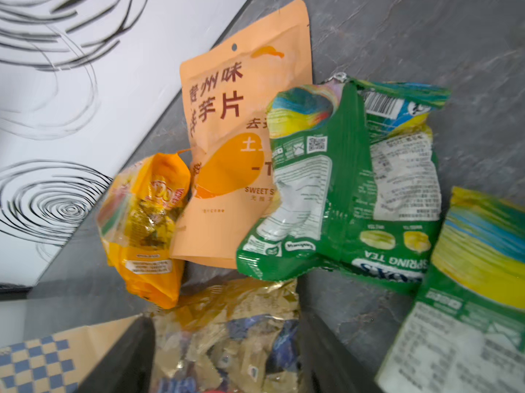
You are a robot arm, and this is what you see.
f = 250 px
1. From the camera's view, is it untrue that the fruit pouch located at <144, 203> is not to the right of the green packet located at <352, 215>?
no
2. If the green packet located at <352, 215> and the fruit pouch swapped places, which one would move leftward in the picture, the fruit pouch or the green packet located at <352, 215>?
the green packet
